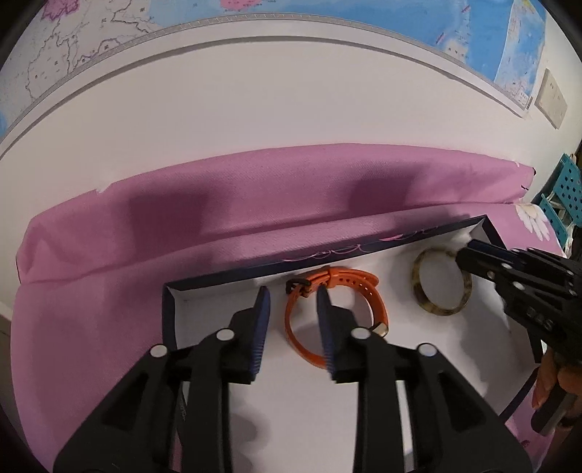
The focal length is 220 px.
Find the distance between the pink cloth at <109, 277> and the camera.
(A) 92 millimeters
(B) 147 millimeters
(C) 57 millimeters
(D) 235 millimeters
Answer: (B)
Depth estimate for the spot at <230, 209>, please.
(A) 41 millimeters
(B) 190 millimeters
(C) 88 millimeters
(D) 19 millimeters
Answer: (B)
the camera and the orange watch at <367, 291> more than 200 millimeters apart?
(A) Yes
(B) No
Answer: (B)
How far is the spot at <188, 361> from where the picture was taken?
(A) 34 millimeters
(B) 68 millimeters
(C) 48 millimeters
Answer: (B)
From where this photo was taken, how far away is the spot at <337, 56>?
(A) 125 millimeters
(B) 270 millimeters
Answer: (A)
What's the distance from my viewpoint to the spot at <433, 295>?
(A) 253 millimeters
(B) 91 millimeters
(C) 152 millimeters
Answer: (C)
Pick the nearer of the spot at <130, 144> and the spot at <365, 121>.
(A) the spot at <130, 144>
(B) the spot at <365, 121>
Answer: (A)
